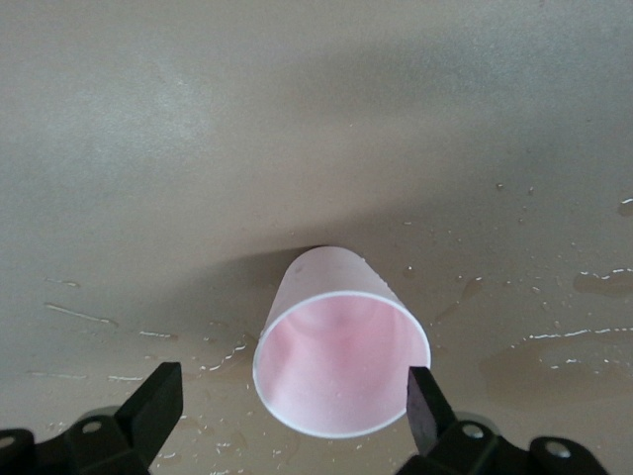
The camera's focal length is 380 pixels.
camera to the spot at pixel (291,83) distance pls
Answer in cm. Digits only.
20.4
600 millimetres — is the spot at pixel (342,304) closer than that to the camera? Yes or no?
Yes
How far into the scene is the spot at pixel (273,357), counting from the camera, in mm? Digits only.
191
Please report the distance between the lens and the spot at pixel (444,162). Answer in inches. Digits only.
8.8
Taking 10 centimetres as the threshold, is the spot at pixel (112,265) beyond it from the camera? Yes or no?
Yes
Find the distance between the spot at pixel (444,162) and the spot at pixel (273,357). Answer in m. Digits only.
0.145
